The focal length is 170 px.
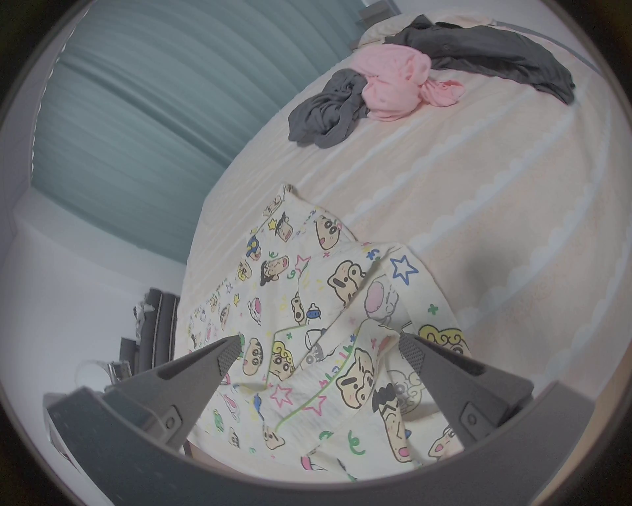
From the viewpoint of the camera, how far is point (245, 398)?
0.588 feet

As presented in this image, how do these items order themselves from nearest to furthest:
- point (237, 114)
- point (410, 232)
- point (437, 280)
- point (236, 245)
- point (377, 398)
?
point (377, 398), point (437, 280), point (410, 232), point (236, 245), point (237, 114)

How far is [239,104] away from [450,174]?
150.8 cm

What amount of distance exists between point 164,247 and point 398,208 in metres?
2.571

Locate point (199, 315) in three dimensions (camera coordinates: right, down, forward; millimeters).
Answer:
(-326, 176, 405)

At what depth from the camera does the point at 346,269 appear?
159mm

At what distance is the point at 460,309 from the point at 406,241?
0.077 m

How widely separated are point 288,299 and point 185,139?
5.362 feet

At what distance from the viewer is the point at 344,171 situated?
245 mm

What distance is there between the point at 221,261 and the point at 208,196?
38.46 inches

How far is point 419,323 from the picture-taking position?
0.115 meters

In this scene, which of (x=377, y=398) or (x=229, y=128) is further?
(x=229, y=128)

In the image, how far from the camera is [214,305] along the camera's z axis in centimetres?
36.1

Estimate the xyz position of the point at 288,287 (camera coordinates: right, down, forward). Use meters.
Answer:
(-0.036, 0.046, 0.224)

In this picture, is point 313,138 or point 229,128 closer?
point 313,138

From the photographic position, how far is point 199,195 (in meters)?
1.444

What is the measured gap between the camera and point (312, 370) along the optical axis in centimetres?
15.3

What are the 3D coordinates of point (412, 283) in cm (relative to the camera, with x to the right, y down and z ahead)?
(8.1, 2.5, 12.9)

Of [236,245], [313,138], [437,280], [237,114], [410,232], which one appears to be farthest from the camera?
[237,114]

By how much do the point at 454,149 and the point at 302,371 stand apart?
11.88 inches

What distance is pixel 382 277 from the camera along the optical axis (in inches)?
5.97

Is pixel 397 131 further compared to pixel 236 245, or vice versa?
pixel 236 245

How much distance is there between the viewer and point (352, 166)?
0.240 metres
